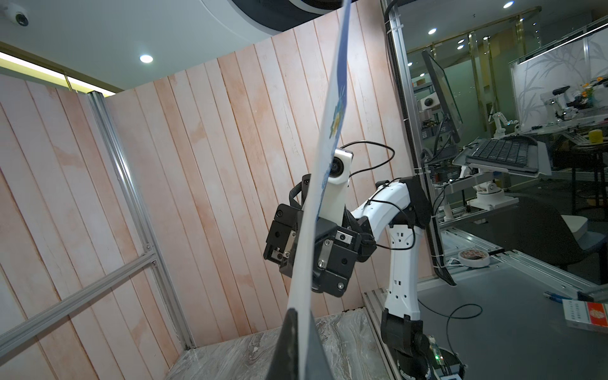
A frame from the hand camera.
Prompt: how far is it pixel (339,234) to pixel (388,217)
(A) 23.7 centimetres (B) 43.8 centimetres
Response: A

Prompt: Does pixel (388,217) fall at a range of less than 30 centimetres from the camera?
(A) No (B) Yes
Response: A

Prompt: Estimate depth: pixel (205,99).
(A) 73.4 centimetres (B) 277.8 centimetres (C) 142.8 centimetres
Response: A

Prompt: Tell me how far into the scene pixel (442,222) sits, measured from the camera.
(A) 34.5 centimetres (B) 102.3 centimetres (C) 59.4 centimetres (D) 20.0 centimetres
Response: B

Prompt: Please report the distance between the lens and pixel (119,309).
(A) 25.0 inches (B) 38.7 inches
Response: A

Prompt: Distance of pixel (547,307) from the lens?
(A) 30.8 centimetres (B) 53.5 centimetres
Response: B

